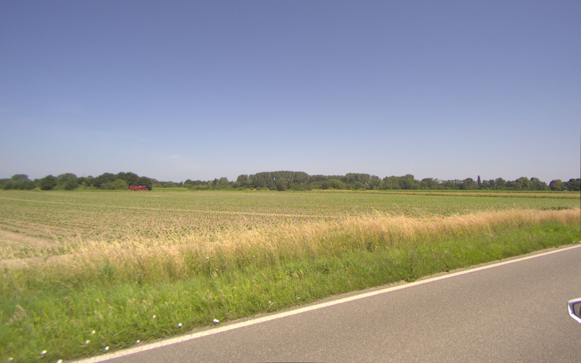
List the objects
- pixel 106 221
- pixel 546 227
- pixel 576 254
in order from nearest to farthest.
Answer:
pixel 576 254 < pixel 546 227 < pixel 106 221

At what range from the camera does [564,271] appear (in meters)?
5.58

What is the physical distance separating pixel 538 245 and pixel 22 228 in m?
24.8

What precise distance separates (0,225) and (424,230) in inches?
958

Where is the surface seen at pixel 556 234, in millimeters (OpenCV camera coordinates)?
(8128, 1512, 9195)

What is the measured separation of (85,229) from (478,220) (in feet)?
63.7

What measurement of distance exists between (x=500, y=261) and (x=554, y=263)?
101cm

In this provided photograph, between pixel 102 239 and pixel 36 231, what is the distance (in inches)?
304

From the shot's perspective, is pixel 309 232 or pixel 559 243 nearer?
pixel 309 232

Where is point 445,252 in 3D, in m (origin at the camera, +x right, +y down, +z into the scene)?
(3.26, 1.41, 6.36)

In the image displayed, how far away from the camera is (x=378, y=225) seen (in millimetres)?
8092

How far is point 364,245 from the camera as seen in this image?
717 cm

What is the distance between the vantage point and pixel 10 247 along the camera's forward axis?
35.4 feet

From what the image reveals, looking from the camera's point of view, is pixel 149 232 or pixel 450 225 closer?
pixel 450 225

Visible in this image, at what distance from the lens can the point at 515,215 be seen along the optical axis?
12.0 meters

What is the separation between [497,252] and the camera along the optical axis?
6972 millimetres

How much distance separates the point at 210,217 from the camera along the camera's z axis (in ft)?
78.5

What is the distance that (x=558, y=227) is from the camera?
33.5 ft

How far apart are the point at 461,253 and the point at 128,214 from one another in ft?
97.9

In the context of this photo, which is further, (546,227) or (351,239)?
(546,227)

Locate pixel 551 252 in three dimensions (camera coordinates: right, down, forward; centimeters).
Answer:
(634, 161, 730)

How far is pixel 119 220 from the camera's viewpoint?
2295 centimetres

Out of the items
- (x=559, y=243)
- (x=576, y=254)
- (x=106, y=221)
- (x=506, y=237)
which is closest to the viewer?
(x=576, y=254)
